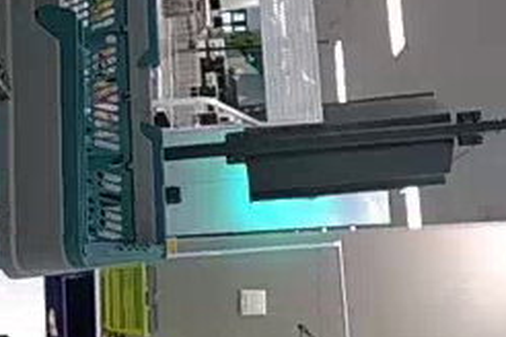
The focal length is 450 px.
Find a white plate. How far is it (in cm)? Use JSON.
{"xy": [254, 303], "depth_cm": 226.0}
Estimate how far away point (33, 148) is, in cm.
30.0
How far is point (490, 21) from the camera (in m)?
2.78
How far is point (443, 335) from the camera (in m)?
2.12
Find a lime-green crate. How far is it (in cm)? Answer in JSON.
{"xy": [128, 301], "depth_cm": 203.7}
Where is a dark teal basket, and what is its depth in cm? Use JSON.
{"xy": [31, 196], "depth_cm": 29.8}
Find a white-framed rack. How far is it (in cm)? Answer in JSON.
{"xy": [342, 311], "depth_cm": 216.4}
